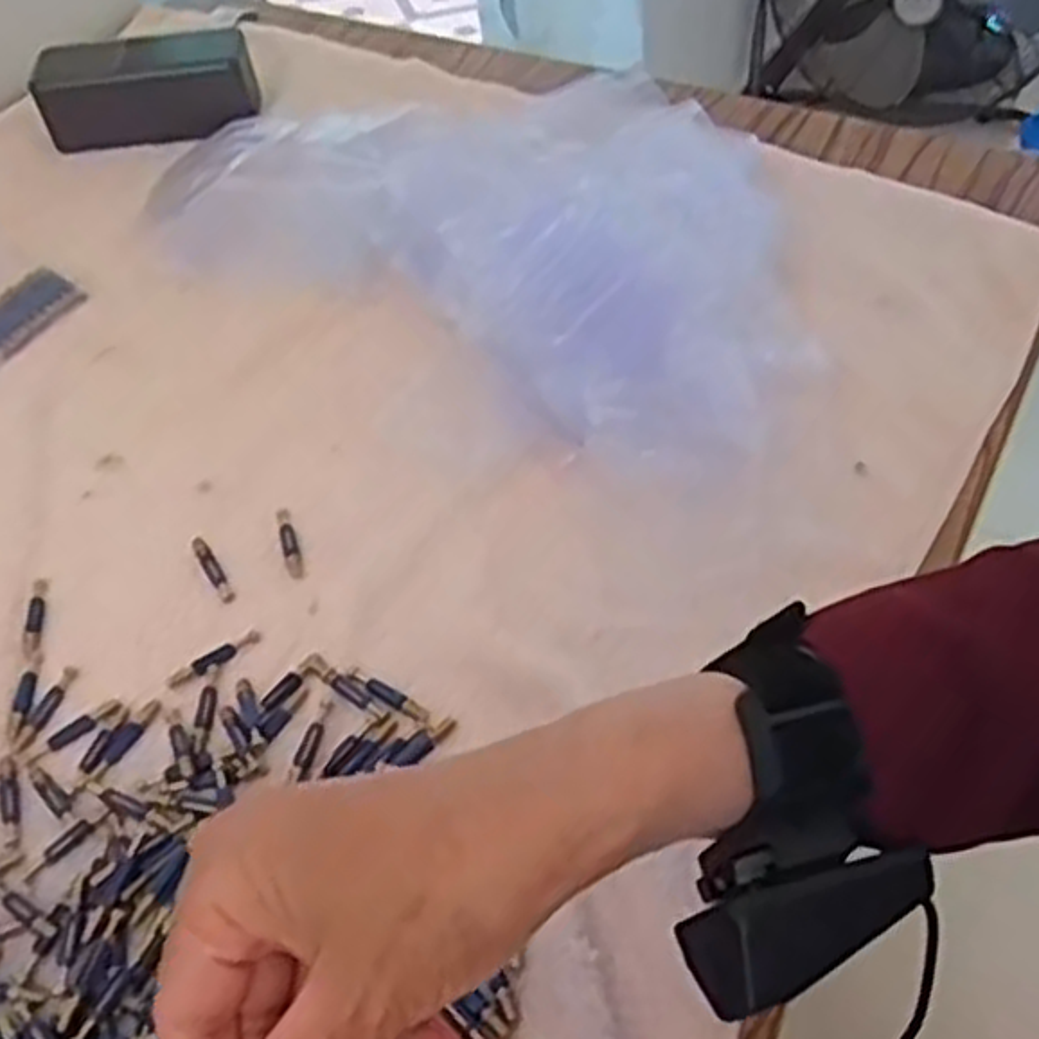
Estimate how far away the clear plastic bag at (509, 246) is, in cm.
63.2
